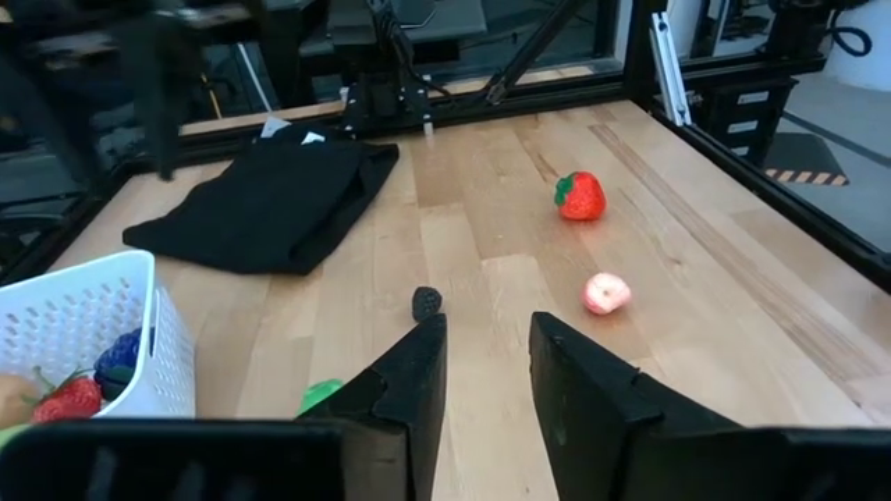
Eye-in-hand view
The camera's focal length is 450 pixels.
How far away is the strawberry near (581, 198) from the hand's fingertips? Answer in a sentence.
From the fingertips, the distance to the strawberry near (581, 198) comes to 32.6 cm.
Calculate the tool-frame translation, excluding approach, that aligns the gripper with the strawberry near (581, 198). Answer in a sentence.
To center the strawberry near (581, 198) on the tool axis, the gripper moves 10.8 cm to the right and 3.6 cm down.
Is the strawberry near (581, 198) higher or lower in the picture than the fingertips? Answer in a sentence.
In the picture, the strawberry near (581, 198) appears higher than the fingertips.
